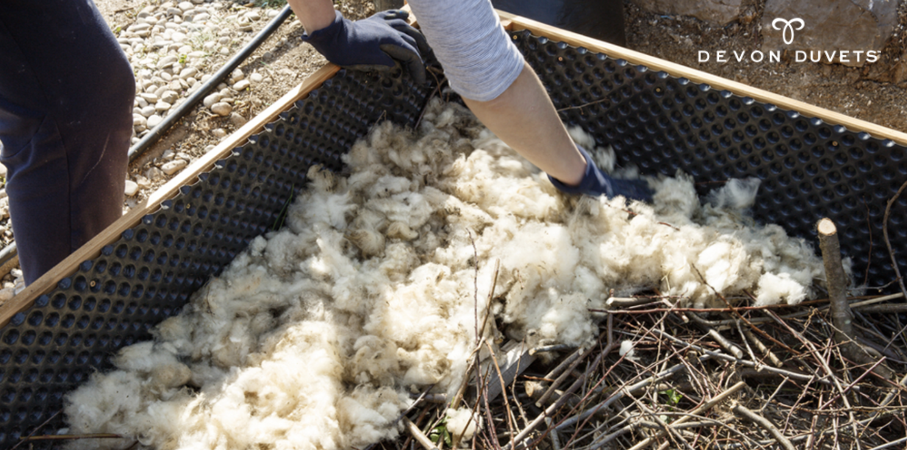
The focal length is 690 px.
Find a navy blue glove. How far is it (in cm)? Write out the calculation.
Pixel: (373, 44)
Edge pixels: (302, 35), (431, 50)
Apparent size = sqrt((431 - 302)**2 + (50 - 35)**2) = 130 px
Actual size ~ 19.0 cm
Depth = focal length * actual size / apparent size = 690 * 19.0 / 130 = 100.8 cm
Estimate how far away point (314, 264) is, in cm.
95.0
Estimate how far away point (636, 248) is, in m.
0.922
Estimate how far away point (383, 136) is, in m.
1.088
